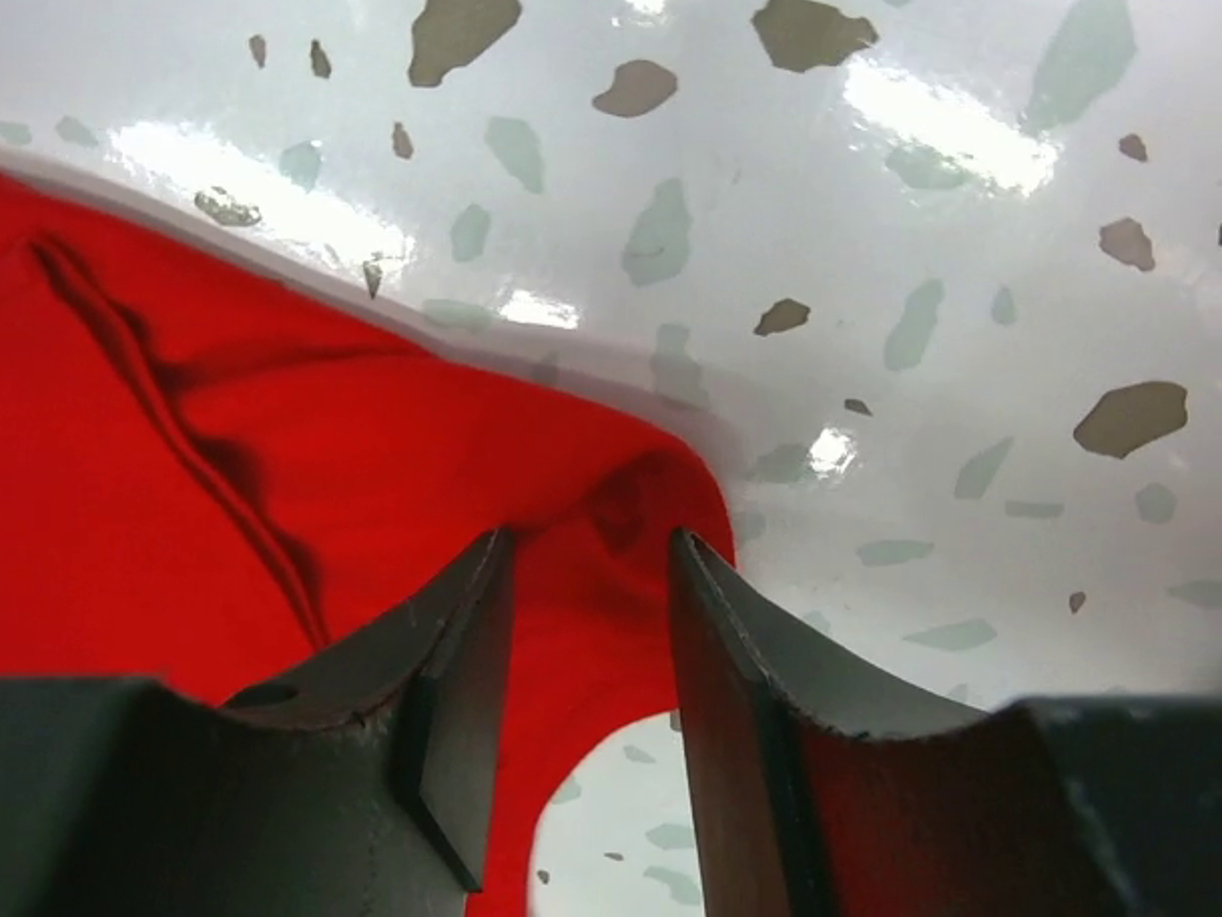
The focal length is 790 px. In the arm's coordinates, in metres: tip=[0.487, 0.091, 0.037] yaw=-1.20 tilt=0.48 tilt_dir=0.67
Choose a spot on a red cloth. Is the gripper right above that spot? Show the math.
Red cloth: pixel (203, 470)
Going straight down, the gripper lands at: (598, 510)
Offset right in the image: about -0.084 m
Offset up in the image: about 0.004 m
Image right, in the arm's axes = (cos(yaw), sin(yaw)) = (cos(-1.20), sin(-1.20)) = (0.362, -0.932)
Image up, in the arm's axes = (-sin(yaw), cos(yaw)) = (0.932, 0.362)
Move = offset right * image right + offset up * image up = -0.084 * (0.362, -0.932) + 0.004 * (0.932, 0.362) = (-0.027, 0.080) m
Goal = tip + move = (0.487, 0.091) + (-0.027, 0.080) = (0.460, 0.171) m
Length of the move = sqrt((-0.027)^2 + 0.080^2) = 0.084 m
Lined up (within 0.02 m)? 0.084 >= 0.02, so no
